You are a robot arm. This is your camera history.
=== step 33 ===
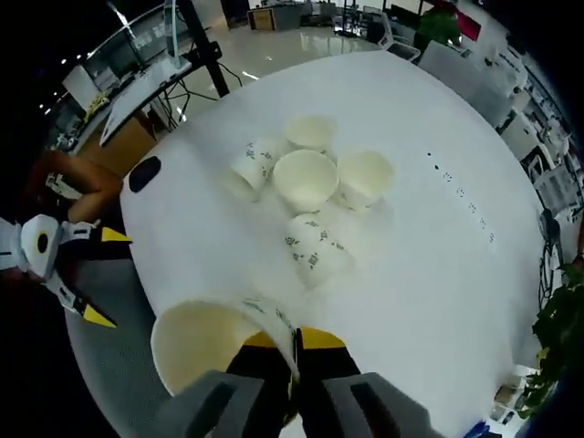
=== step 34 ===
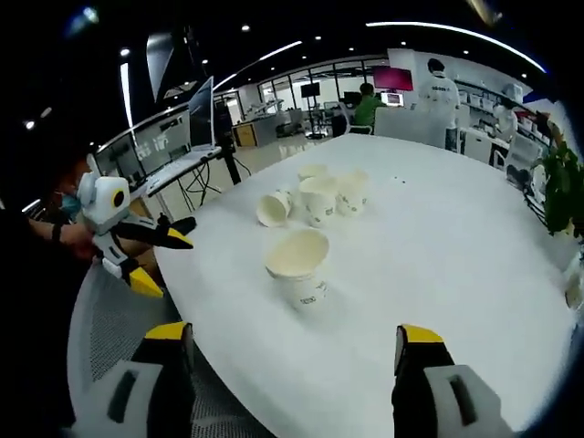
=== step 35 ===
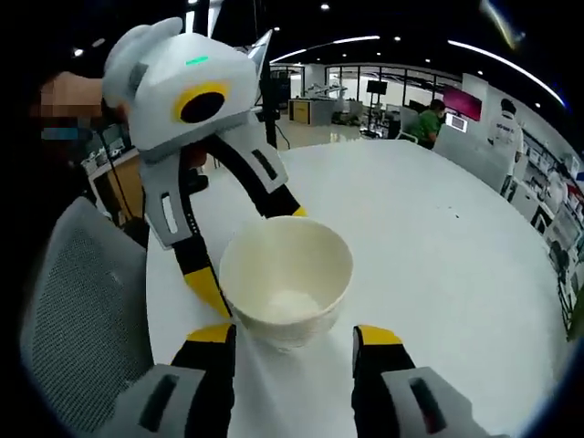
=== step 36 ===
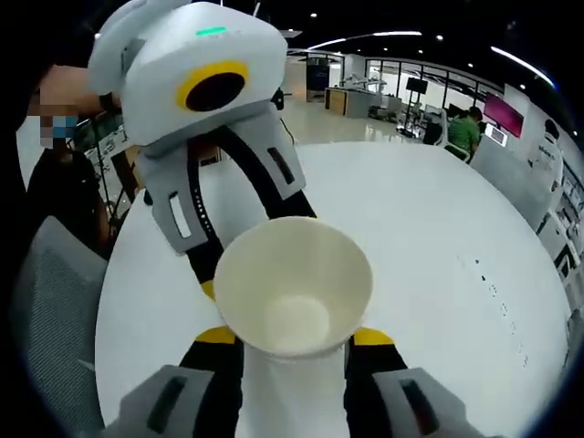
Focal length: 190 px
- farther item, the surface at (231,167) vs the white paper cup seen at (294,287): The surface at (231,167).
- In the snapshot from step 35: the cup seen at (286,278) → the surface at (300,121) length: 4553 millimetres.
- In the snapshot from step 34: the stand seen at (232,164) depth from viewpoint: 708 millimetres.
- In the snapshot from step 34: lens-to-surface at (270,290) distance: 286 millimetres.
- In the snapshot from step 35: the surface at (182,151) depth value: 105 millimetres.
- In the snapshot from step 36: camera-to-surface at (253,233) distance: 98 millimetres.
